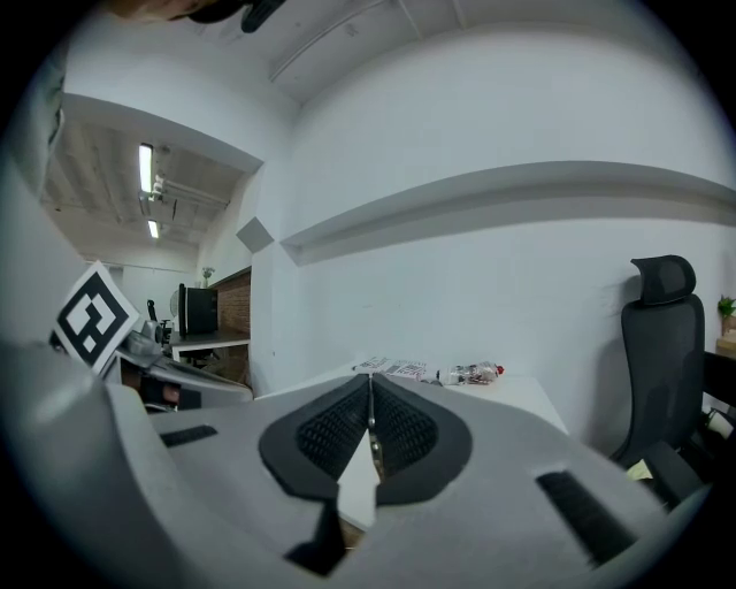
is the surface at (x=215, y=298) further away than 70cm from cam Yes
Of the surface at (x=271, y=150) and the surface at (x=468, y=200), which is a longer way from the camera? The surface at (x=271, y=150)
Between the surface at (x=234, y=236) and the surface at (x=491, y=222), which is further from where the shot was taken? The surface at (x=234, y=236)
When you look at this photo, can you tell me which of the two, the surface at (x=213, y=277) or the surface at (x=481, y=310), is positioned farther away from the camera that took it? The surface at (x=213, y=277)
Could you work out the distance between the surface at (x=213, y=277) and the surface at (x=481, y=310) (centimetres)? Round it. About 379cm
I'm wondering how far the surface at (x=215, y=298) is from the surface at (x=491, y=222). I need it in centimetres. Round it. About 255cm
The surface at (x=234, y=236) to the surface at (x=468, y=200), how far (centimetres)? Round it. About 260cm
